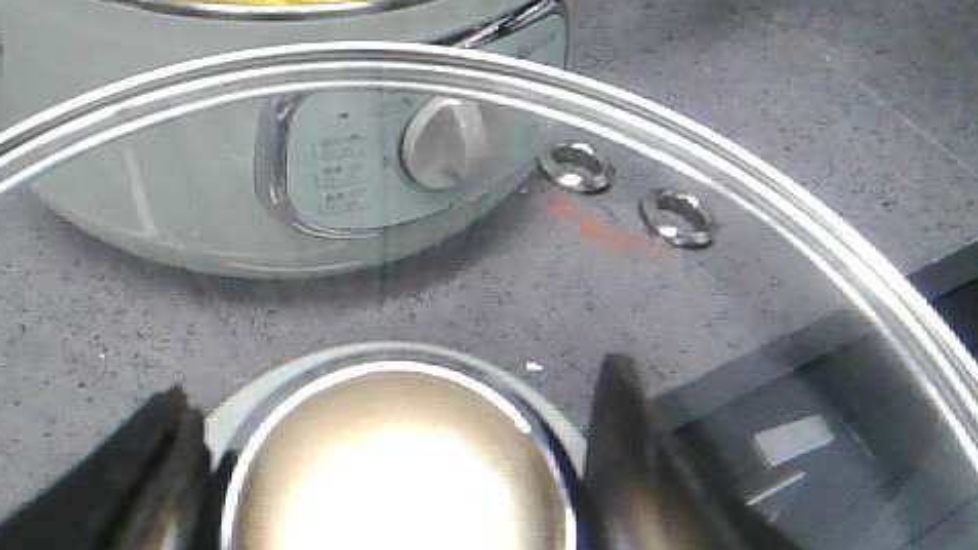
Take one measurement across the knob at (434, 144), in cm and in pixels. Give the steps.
True size ≈ 3.1 cm
Endpoints: (400, 144), (491, 144)
Size in pixels = 491 − 400 = 91 px
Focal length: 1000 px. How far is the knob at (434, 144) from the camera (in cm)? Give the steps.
Distance = focal length × true size / size in pixels = 1000 × 3.1 / 91 = 34.1 cm
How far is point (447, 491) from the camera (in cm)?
10.8
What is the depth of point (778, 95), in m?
0.497
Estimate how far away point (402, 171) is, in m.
0.338
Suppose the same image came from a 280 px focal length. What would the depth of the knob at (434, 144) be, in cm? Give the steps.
Distance = focal length × true size / size in pixels = 280 × 3.1 / 91 = 9.5 cm
